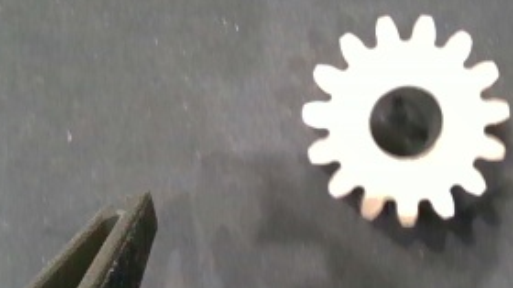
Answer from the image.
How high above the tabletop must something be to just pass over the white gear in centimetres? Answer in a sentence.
It reaches 2.4 centimetres.

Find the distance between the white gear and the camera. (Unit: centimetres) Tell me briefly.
Somewhere near 12.2 centimetres.

